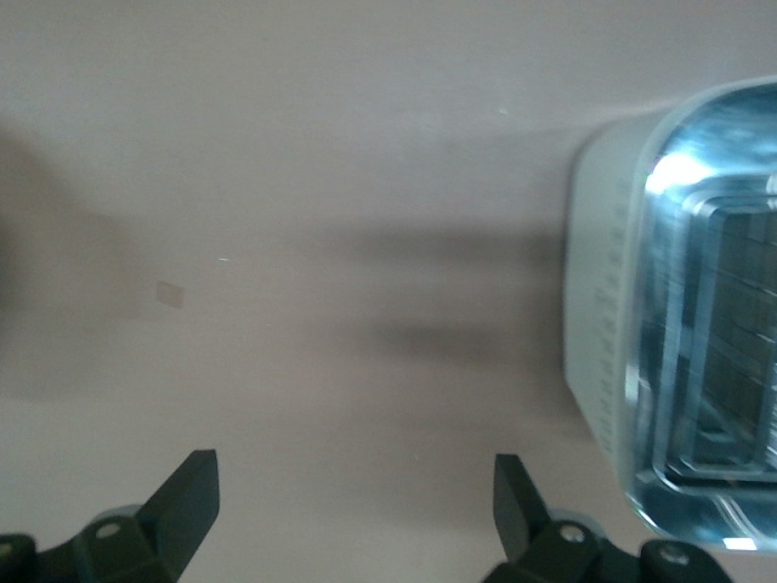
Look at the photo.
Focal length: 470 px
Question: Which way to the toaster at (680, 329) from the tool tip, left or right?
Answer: right

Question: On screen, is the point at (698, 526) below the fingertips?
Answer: yes

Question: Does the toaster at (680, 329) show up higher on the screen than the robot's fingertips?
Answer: yes

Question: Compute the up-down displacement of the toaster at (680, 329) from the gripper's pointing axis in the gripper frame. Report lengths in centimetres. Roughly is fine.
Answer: 3 centimetres up

